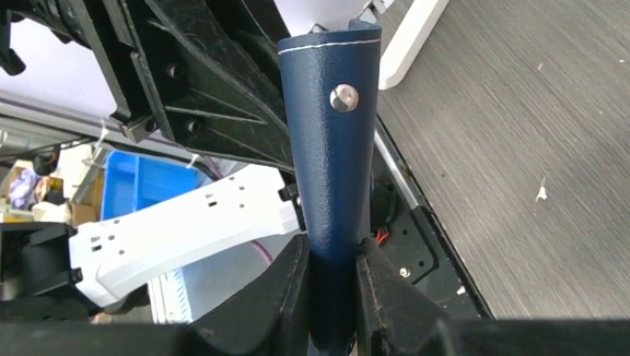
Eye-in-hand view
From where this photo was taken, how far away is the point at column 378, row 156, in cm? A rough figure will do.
approximately 55 centimeters
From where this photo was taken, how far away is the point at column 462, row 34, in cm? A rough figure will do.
approximately 51 centimeters
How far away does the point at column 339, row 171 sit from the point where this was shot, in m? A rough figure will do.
approximately 0.12 meters
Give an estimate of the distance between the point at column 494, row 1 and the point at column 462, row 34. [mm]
approximately 45 millimeters
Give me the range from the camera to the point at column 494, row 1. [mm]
approximately 483 millimeters
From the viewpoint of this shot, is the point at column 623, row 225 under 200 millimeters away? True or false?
false
